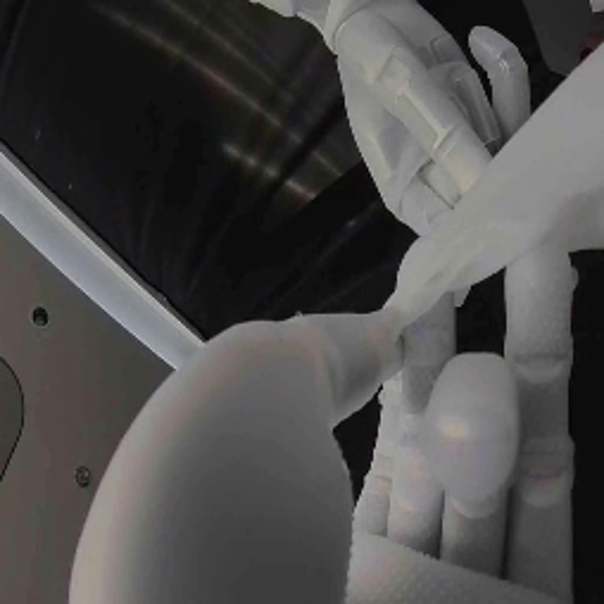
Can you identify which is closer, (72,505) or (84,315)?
(72,505)

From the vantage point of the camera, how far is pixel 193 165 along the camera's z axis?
1200 millimetres

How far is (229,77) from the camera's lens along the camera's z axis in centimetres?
104.0

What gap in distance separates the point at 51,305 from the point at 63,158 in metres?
0.530

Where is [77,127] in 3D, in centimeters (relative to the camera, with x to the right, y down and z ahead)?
(-92.0, -62.1, 113.2)

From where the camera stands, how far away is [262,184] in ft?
4.002

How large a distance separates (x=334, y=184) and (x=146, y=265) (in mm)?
896

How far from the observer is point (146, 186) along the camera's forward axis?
124.8cm

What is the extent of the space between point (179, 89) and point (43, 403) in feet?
3.300

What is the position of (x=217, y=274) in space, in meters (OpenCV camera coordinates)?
(-0.375, -0.105, 1.429)

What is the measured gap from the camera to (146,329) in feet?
4.473

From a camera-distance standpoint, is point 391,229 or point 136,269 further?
point 136,269

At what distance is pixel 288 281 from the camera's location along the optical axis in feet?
4.550

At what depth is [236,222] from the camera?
1304 mm

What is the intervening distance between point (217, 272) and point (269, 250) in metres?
0.259

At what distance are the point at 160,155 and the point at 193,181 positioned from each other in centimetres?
15.8

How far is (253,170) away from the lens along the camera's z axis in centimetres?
119.7

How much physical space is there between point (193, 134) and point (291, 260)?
21.82 inches

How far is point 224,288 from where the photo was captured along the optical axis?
146.4 cm

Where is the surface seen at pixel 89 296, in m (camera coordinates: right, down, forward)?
(-0.901, -0.058, 1.224)
